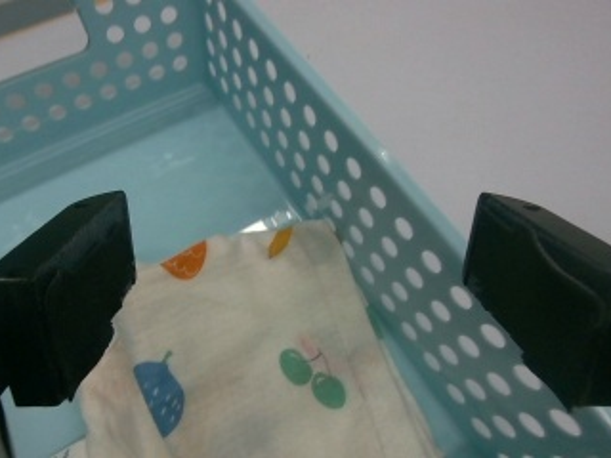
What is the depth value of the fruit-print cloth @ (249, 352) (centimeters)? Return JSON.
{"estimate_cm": 17.5}

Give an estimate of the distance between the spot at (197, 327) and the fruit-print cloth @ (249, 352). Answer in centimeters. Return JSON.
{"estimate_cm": 2.4}

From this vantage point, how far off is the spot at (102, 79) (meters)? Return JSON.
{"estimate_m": 0.218}

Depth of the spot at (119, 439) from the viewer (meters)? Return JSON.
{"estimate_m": 0.155}

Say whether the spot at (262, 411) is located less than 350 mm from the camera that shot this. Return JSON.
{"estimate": true}

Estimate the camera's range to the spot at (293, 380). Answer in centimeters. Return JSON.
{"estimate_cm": 17.4}

